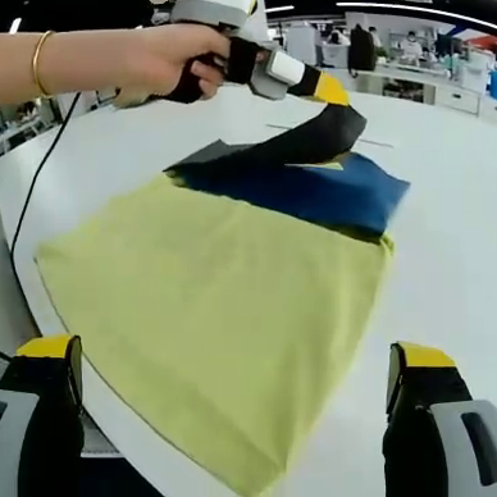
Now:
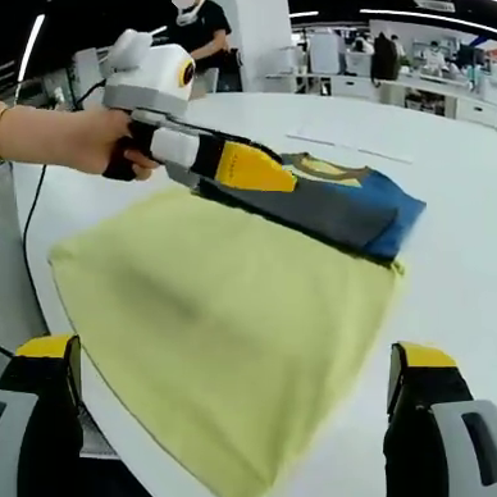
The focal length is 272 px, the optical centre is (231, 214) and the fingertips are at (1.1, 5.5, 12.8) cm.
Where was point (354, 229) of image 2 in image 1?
[340, 210]
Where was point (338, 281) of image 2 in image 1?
[329, 260]
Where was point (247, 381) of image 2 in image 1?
[246, 365]
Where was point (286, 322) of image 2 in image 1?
[279, 303]
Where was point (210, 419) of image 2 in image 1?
[212, 407]
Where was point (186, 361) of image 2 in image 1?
[182, 350]
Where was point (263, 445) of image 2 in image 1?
[269, 430]
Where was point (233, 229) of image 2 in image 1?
[219, 216]
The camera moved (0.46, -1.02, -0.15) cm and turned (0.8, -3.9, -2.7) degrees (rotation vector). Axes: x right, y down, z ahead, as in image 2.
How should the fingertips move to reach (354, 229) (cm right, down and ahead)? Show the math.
In image 1: (340, 210)
Lens distortion: small
Corrected for the turn = (340, 210) rotated by (-0.8, 3.9, 2.7) degrees = (362, 219)
Parallax in y = 219 - 229 = -10 px
Pixels from centre = 219 - 214 = 5 px
Depth = (focal length * move down - pixels from centre * move ahead) / parallax = (272 * (-1.02) - 5 * (-0.15)) / (-10) = (-277.44 - (-0.75)) / (-10) = -276.69 / (-10) = 27.7 cm
Right of the camera ≈ 13.4 cm
Down from the camera ≈ 1.7 cm
Offset = (right, down, depth) - fingertips = (13.4, 1.7, 27.7) - (1.1, 5.5, 12.8) = (12.3, -3.8, 14.9) cm
Between the fingers? no
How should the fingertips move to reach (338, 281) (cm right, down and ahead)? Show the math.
In image 1: (329, 260)
Lens distortion: too large to triangulate
Estimated depth ≈ 21.8 cm
Right of the camera ≈ 9.3 cm
Down from the camera ≈ 5.8 cm
Offset = (right, down, depth) - fingertips = (9.3, 5.8, 21.8) - (1.1, 5.5, 12.8) = (8.2, 0.3, 9.0) cm
Between the fingers? no
